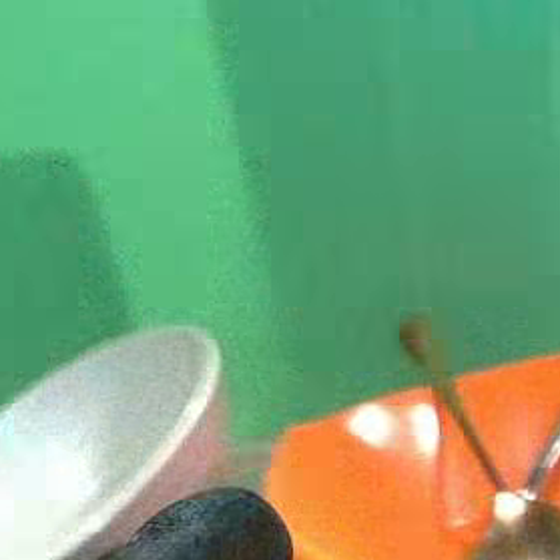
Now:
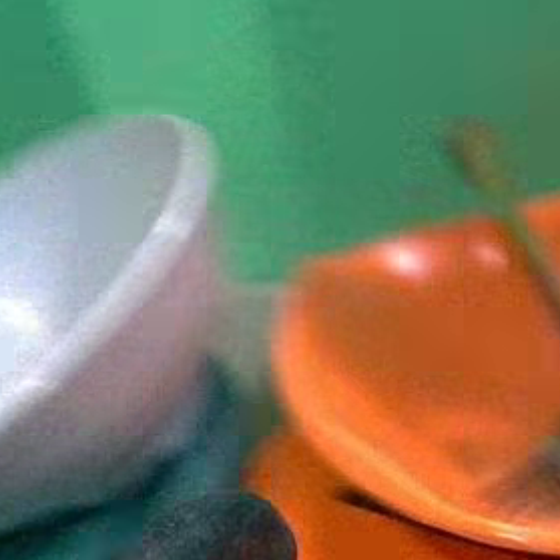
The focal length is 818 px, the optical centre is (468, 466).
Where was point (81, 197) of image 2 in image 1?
[120, 390]
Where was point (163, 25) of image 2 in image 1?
[180, 259]
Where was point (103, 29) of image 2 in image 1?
[134, 264]
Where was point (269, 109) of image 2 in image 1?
[260, 314]
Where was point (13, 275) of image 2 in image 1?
[66, 450]
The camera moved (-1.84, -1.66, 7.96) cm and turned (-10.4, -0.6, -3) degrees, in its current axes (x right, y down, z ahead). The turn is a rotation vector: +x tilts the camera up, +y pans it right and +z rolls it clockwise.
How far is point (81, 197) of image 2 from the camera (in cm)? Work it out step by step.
Same point in image 1: (120, 390)
Lens distortion: small
Corrected for the turn = (120, 390) rotated by (10.4, 0.6, 3) degrees = (126, 218)
Disparity in x = 126 - 81 = 45 px
Pixels from centre = 126 - 468 = -342 px
Depth = (focal length × move right - pixels from centre × move ahead) / disparity = (818 × (-1.84) - (-342) × 7.96) / 45 = (-1505.12 - (-2722.32)) / 45 = 1217.2 / 45 = 27.0 cm
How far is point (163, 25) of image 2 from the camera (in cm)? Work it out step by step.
Same point in image 1: (180, 259)
Lens distortion: too large to triangulate
Depth by eye ≈ 31.2 cm
